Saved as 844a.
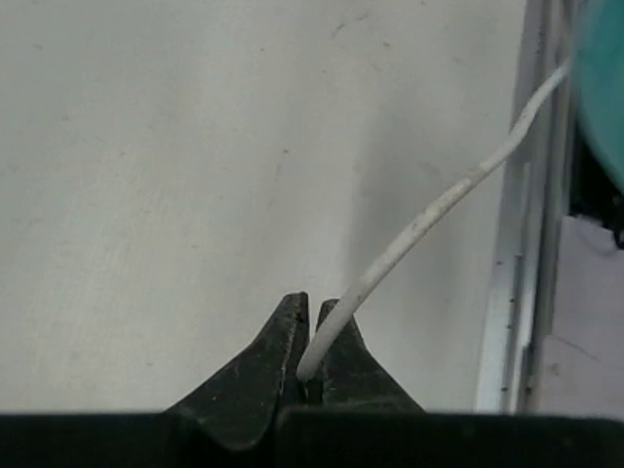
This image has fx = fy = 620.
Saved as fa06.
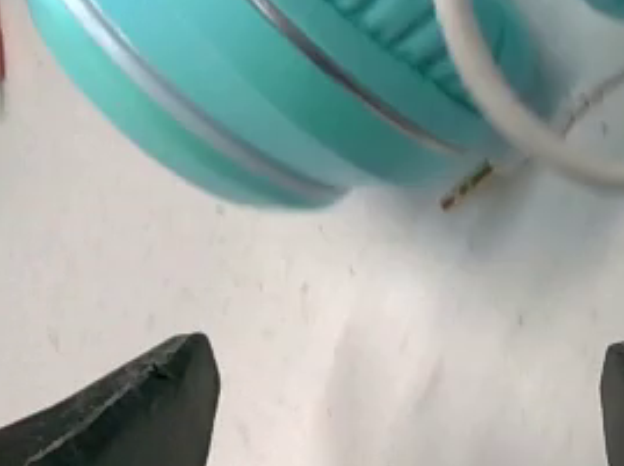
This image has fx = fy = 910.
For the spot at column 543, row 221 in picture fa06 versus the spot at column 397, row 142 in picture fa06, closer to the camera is the spot at column 397, row 142 in picture fa06.
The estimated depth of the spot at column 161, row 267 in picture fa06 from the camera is 25.4 centimetres.
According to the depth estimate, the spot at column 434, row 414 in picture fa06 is 17.8 centimetres from the camera.
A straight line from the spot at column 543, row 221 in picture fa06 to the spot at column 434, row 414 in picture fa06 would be 4.5 centimetres long.
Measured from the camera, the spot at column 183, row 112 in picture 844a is 38.6 centimetres away.
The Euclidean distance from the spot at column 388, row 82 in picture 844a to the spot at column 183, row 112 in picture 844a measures 14.5 centimetres.
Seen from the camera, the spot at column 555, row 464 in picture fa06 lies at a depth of 15.6 centimetres.
